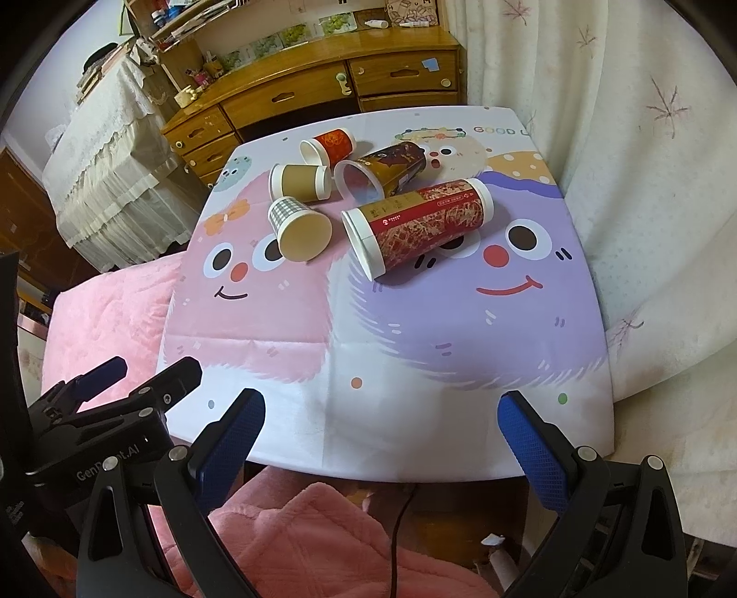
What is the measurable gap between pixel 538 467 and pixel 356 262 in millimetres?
329

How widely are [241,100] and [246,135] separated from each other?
0.610 ft

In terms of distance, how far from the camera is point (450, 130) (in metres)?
0.45

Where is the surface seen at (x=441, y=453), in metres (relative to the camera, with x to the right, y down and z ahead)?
(0.063, 0.144, 0.269)

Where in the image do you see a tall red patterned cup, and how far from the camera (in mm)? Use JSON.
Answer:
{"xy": [415, 226], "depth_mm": 289}

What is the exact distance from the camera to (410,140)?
1.470 feet

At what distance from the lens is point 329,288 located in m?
0.36

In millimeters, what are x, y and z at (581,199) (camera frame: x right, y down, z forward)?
(282, -165, 298)

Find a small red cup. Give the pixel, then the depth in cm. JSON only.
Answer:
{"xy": [330, 145], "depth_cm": 40.0}

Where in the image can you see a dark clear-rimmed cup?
(383, 168)

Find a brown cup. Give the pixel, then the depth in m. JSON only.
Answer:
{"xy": [302, 182], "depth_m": 0.376}

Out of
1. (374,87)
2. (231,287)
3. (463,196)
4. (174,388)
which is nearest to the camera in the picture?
(174,388)

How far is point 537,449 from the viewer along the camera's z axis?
0.249 feet

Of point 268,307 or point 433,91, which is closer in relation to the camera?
point 268,307

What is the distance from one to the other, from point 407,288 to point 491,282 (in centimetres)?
10.4

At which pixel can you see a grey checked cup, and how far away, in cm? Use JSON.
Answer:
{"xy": [300, 228], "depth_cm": 33.4}

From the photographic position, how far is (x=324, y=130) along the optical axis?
0.51 metres

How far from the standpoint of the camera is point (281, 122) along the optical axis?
84.6cm

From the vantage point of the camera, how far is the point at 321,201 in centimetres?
42.1

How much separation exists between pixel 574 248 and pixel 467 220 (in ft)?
0.56

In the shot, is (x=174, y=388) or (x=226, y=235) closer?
(x=174, y=388)

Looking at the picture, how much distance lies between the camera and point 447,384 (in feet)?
0.96
